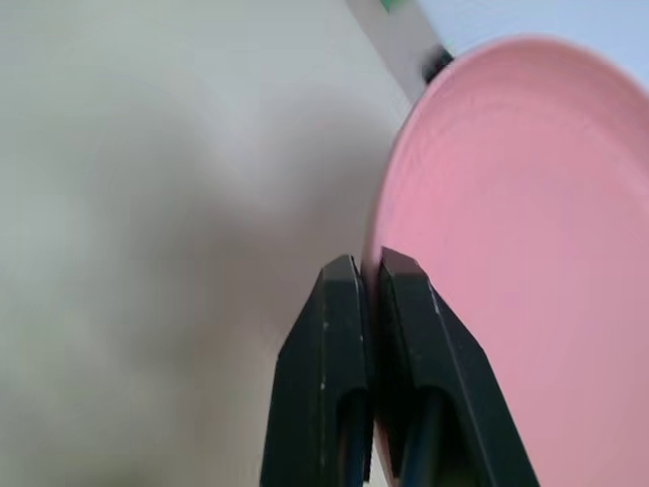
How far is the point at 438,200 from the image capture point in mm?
128

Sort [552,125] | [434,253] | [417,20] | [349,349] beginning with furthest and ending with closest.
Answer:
[417,20] → [552,125] → [434,253] → [349,349]

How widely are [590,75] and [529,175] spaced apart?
0.049 metres

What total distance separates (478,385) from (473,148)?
0.331 feet

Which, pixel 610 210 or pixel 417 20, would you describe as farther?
pixel 417 20

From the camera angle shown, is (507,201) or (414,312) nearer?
(414,312)

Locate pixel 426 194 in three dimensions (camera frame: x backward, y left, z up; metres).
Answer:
(-0.126, -0.033, 0.015)

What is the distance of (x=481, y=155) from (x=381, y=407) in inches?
4.16

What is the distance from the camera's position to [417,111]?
10.9 cm

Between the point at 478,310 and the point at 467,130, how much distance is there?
2.45 inches

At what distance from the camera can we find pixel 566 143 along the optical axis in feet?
0.538

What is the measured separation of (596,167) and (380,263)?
0.144 metres

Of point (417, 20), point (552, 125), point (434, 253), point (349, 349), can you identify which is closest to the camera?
point (349, 349)

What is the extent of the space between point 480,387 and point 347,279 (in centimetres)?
2.9

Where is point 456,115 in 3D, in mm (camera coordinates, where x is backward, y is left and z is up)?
(-135, -46, 43)

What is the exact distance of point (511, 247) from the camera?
0.465 ft

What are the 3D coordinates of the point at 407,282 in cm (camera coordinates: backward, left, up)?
(-7.5, -1.6, -0.7)

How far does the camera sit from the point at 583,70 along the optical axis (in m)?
0.157

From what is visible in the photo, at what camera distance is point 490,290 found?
13.1cm

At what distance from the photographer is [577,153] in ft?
0.548

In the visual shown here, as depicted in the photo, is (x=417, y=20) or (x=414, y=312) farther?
(x=417, y=20)

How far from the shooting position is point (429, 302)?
0.071 meters

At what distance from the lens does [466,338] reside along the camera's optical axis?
0.066 m
